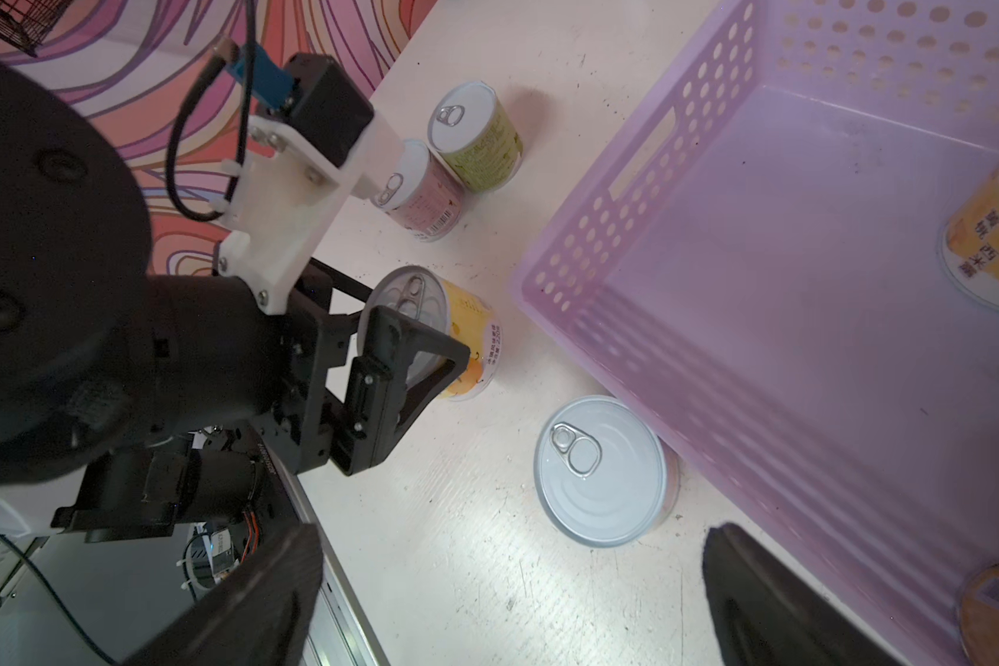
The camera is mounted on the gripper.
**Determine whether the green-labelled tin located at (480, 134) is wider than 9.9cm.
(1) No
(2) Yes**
1

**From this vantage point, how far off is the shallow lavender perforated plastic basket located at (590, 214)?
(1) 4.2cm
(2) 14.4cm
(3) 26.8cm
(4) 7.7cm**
3

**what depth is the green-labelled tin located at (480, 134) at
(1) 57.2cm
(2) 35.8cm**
2

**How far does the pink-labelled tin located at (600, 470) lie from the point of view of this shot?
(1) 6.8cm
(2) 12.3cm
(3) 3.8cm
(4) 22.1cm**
4

